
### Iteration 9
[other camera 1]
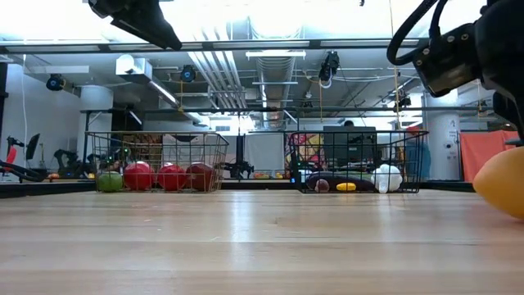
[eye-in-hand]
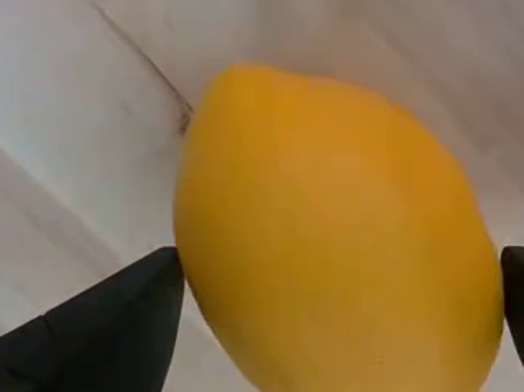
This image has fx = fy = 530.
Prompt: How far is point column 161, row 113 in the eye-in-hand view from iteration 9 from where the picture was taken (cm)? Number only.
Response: 13.6


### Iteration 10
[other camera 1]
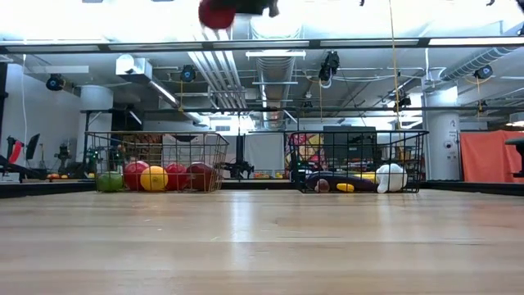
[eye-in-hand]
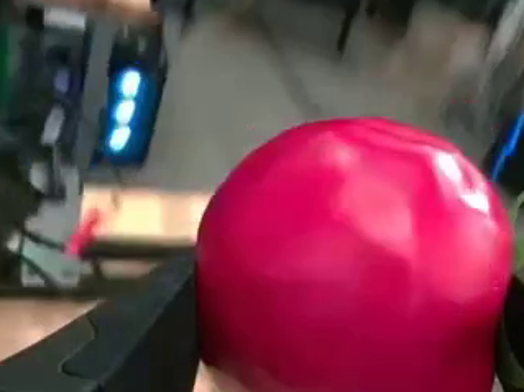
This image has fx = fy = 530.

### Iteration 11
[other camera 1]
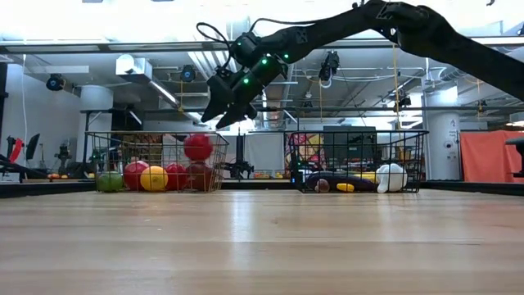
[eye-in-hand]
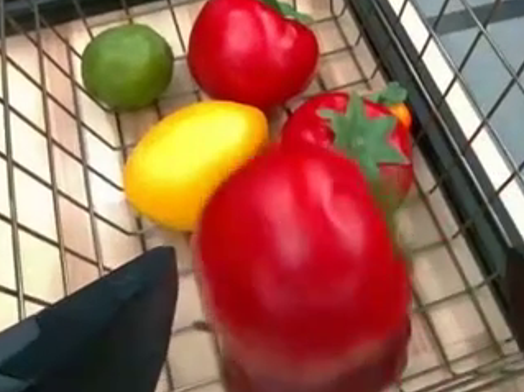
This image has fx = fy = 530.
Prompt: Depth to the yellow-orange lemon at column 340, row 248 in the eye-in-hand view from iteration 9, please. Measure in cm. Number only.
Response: 8.8

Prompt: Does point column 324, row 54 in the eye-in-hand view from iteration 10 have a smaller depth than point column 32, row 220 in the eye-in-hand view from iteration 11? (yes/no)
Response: No.

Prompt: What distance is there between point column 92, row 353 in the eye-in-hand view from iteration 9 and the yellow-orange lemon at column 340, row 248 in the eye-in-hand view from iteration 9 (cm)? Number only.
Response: 4.1

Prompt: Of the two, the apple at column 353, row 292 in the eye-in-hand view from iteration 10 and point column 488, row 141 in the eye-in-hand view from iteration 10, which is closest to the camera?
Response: apple at column 353, row 292 in the eye-in-hand view from iteration 10

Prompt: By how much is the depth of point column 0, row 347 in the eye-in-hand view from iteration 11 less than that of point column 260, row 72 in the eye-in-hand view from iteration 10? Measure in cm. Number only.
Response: 360.3

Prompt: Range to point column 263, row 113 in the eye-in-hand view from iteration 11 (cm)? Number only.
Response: 27.8

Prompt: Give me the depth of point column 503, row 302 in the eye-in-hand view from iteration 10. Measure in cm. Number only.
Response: 8.9

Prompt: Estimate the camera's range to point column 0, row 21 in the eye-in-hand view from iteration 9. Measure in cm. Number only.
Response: 13.6

